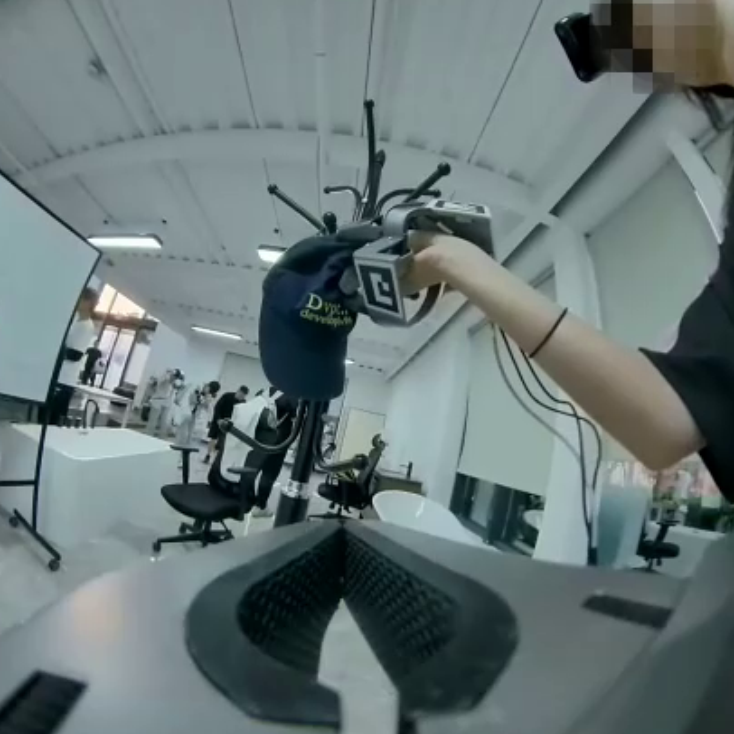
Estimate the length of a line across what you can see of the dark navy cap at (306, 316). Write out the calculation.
True span ~ 21.6 cm
Endpoints: (294, 396), (320, 235)
Span in pixels = sqrt((320 - 294)**2 + (396 - 235)**2) = 163 px
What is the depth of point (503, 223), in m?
1.87
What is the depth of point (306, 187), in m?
2.01
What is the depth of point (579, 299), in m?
1.27
